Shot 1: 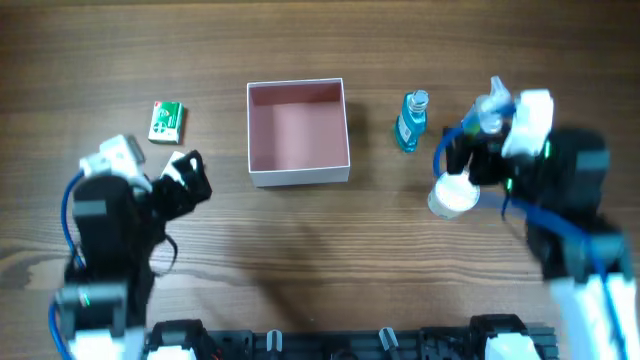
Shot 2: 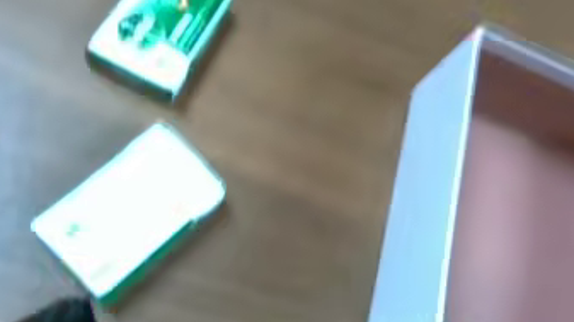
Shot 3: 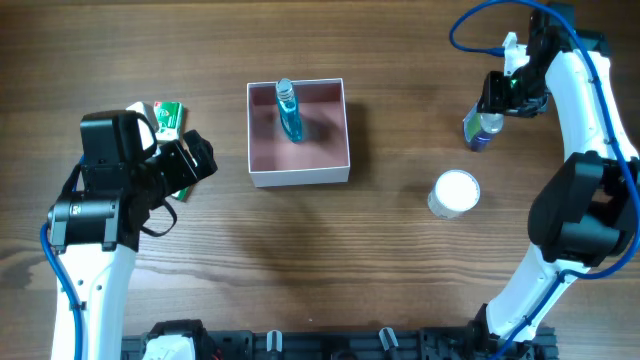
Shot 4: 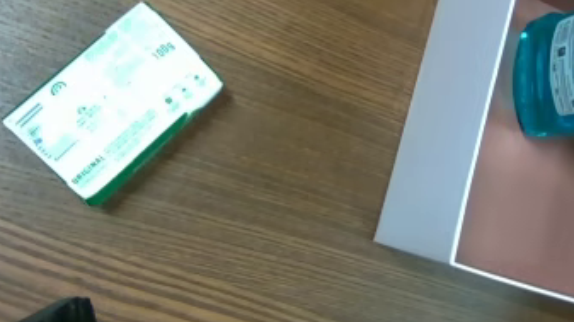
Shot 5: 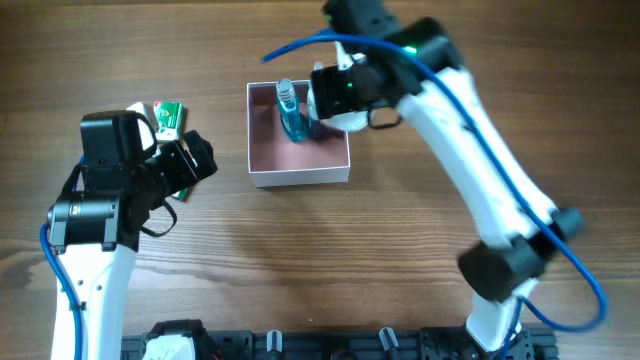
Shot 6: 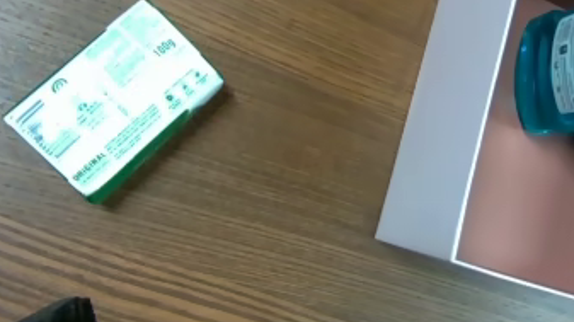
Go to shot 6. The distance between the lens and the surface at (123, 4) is 11.8 inches.
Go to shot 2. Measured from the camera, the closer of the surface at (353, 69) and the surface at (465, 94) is the surface at (465, 94).
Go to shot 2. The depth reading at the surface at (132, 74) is 13.4 inches.
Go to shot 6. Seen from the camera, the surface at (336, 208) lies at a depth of 12.6 inches.
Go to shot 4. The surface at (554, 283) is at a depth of 13.7 inches.
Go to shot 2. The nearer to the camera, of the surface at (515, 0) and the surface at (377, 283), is the surface at (377, 283).
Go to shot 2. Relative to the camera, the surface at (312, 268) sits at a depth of 13.8 inches.
